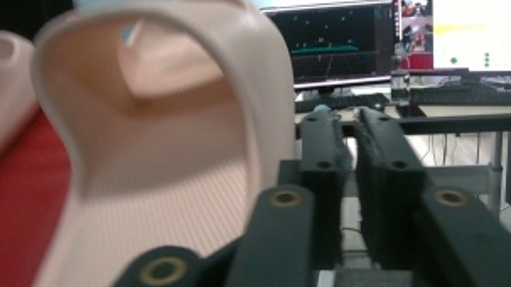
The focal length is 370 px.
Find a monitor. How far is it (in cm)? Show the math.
Location: (336, 34)
Endpoints: (326, 3), (333, 89)
Apparent size = √((333 - 326)² + (89 - 3)²) = 86 px
Physical size ≈ 36.3 cm
Depth = focal length · physical size / apparent size = 370 · 36.3 / 86 = 156.2 cm
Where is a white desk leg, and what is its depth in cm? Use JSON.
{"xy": [496, 154], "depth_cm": 156.3}
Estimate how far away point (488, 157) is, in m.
1.78
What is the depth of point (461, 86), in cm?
153.1
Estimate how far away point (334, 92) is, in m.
1.68
